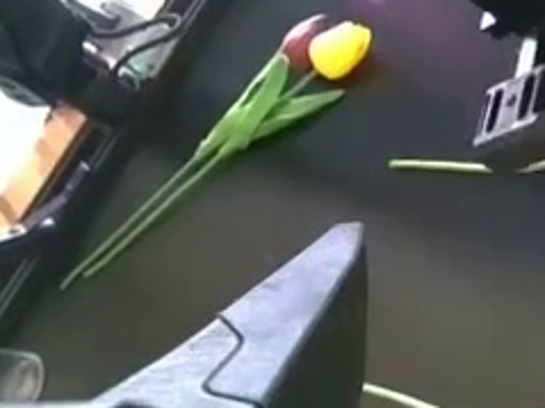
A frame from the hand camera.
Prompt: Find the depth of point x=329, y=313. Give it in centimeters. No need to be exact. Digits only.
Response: 8

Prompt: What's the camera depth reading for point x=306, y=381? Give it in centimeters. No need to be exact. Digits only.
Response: 7

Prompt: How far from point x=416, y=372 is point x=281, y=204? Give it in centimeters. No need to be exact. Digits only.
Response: 18

